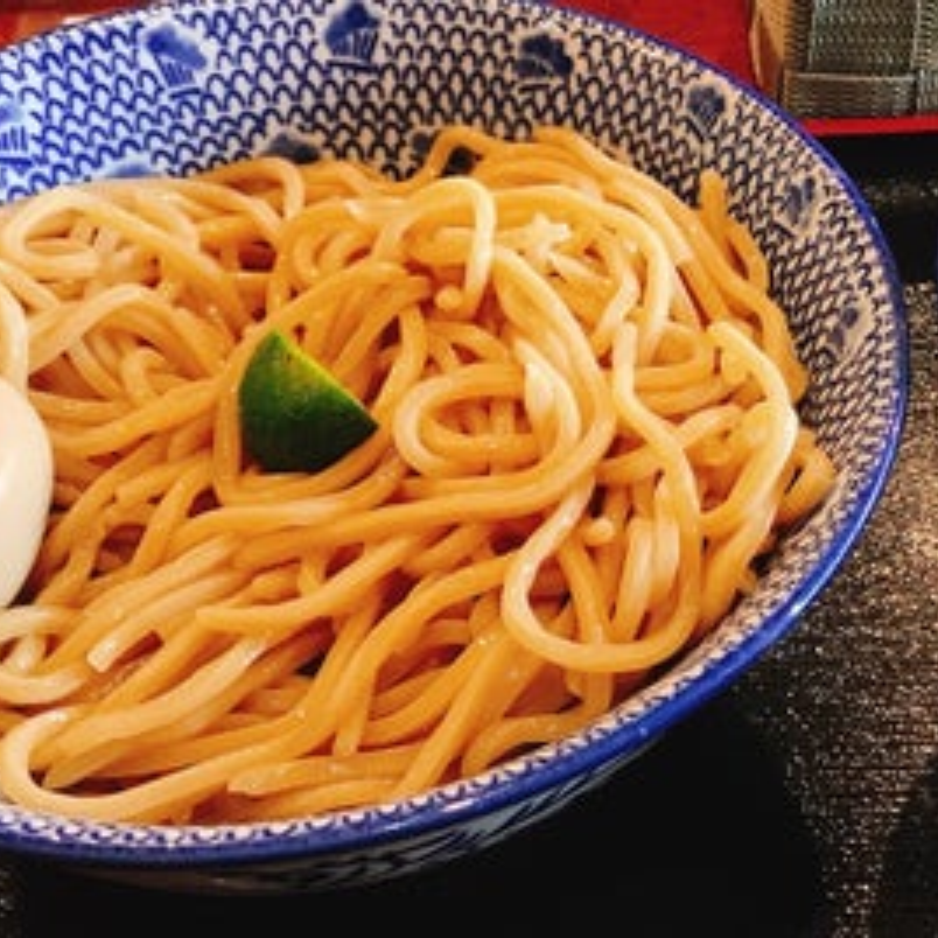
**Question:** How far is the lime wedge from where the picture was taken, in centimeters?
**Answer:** Approx. 45.8 cm

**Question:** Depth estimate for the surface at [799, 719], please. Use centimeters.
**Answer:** Approx. 47.5 cm

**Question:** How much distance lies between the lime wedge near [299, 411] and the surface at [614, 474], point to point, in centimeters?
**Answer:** Approx. 5.9 cm

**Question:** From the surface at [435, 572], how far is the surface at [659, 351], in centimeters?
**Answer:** Approx. 6.9 cm

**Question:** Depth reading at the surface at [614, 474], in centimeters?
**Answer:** Approx. 46.4 cm

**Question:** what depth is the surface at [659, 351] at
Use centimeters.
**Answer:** Approx. 49.4 cm

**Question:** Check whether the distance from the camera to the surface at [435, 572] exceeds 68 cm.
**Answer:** No

